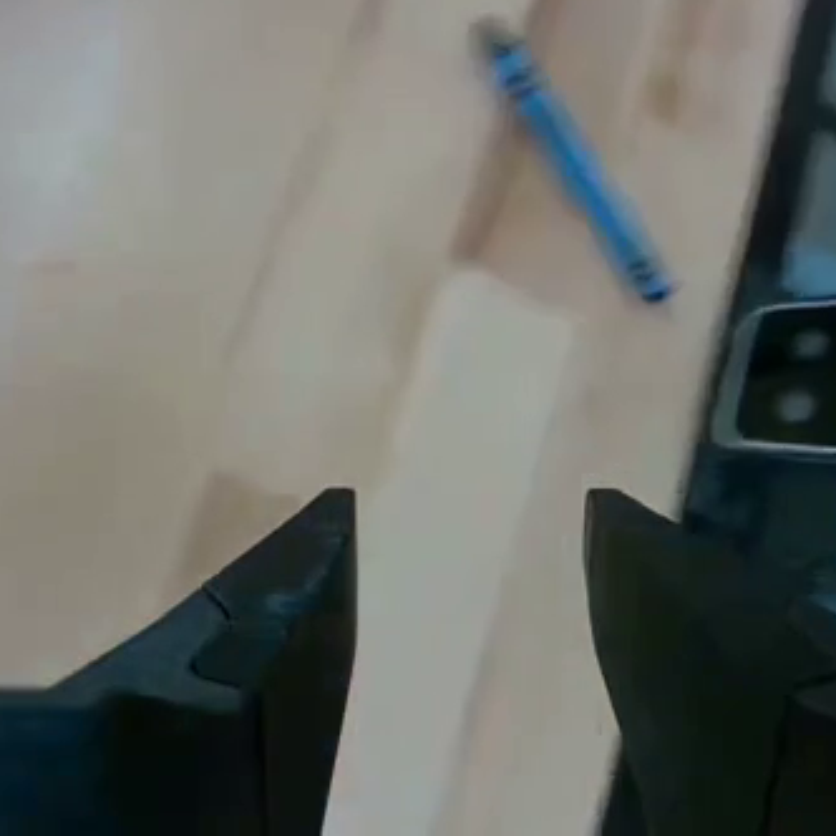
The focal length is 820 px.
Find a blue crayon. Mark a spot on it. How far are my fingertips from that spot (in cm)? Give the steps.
Where the fingertips would meet: pixel (481, 532), depth ≈ 11.0 cm
Blue crayon: pixel (598, 197), depth ≈ 22.9 cm
Ahead = object depth - fingertip depth = 22.9 - 11.0 = 11.9 cm
Right of the fingertips ≈ 4.4 cm
Down from the fingertips ≈ -7.3 cm
Distance = √(ahead² + right² + down²) = √(11.9² + 4.4² + (-7.3)²) = 14.6 cm
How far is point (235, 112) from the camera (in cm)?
18.5
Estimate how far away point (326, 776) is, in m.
0.083
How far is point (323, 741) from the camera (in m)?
0.080
